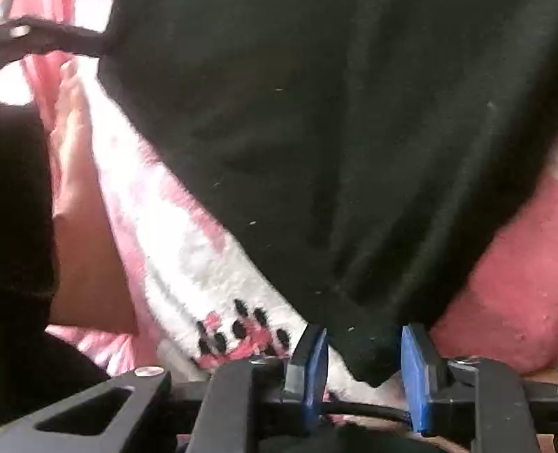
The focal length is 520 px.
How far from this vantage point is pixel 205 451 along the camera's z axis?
0.219 ft

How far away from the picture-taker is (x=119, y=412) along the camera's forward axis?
7.4 centimetres

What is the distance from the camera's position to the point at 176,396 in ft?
0.286

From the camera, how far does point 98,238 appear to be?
335mm

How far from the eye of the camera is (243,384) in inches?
3.35
